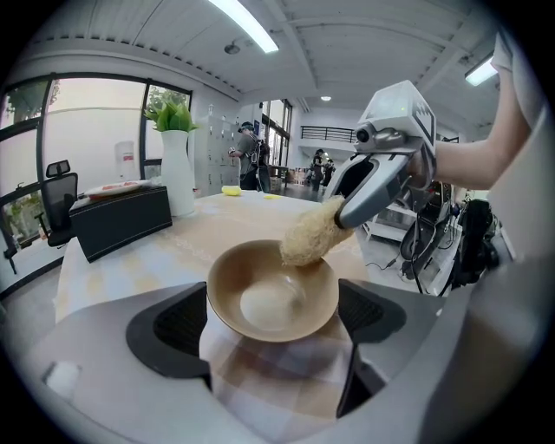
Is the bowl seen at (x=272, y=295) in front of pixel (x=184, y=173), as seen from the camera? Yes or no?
Yes.
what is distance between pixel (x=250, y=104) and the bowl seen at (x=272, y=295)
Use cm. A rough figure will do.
The vector from pixel (x=250, y=104) to the bowl seen at (x=272, y=295) has a length of 393 centimeters.
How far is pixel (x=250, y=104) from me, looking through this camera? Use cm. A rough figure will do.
Pixel (x=250, y=104) sits 265 centimeters from the camera.
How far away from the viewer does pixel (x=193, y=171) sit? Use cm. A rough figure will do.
The camera sees pixel (x=193, y=171) at a depth of 233 centimeters.
